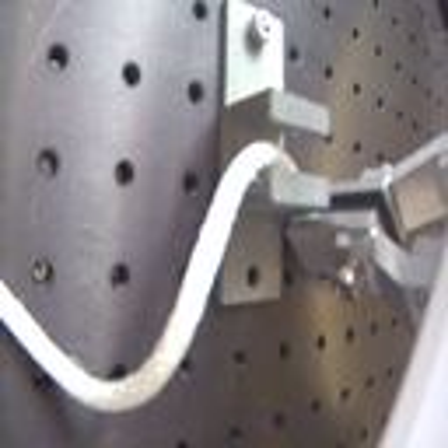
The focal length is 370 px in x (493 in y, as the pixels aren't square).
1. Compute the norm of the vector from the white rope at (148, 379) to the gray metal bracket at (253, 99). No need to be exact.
0.07 meters
